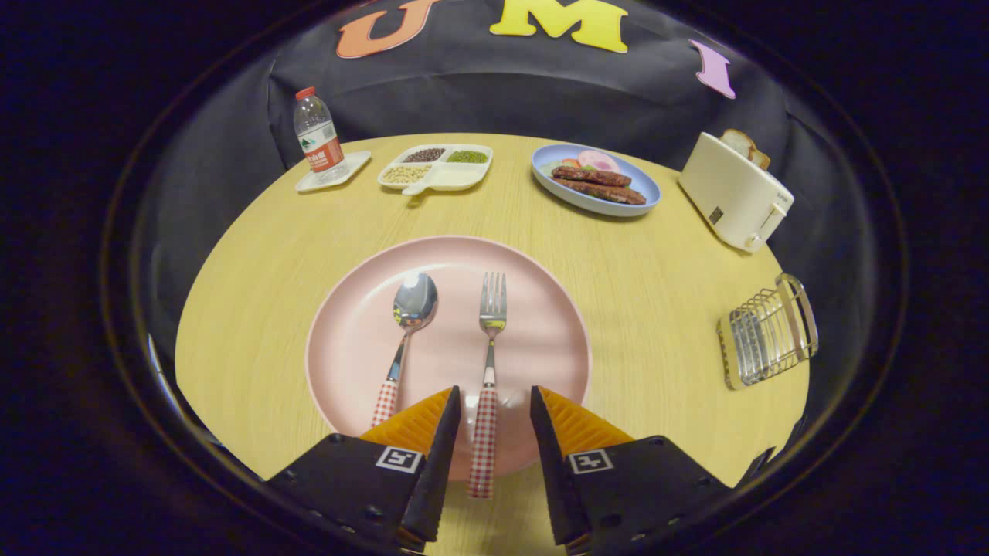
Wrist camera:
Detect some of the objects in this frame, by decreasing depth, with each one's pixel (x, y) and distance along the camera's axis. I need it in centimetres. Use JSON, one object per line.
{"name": "blue plate", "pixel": [640, 182], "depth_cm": 33.3}
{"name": "white divided tray", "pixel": [442, 175], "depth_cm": 30.2}
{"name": "grilled sausage", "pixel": [606, 177], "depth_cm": 28.4}
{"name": "grilled sausage", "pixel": [620, 194], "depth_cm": 26.6}
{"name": "fork with checkered handle", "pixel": [493, 310], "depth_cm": 19.4}
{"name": "spoon with checkered handle", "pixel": [415, 301], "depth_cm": 18.2}
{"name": "pink plate", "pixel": [353, 340], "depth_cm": 16.3}

